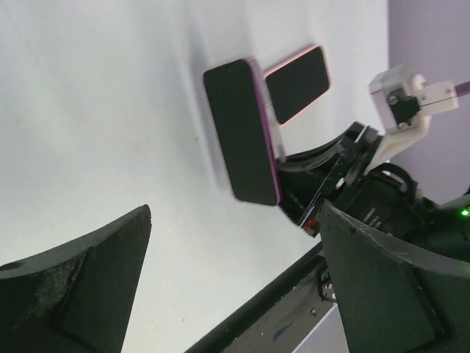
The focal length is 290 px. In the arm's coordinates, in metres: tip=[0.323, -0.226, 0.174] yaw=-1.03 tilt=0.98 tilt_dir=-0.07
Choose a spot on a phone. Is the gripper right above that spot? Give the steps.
Phone: pixel (296, 82)
Going straight down, the gripper lands at: (123, 181)
Error right in the picture ~ 0.246 m
Error up in the picture ~ 0.119 m
Picture right, in the arm's axes = (cos(yaw), sin(yaw)) = (cos(-1.03), sin(-1.03)) = (0.515, -0.857)
Picture up, in the arm's axes = (-sin(yaw), cos(yaw)) = (0.857, 0.515)
Move = error right * picture right + error up * picture up = 0.246 * (0.515, -0.857) + 0.119 * (0.857, 0.515) = (0.229, -0.150) m
Goal = tip + move = (0.323, -0.226) + (0.229, -0.150) = (0.552, -0.376) m
Distance to move = sqrt(0.229**2 + (-0.150)**2) = 0.274 m
Lined up (within 0.02 m)? 0.274 >= 0.02, so no
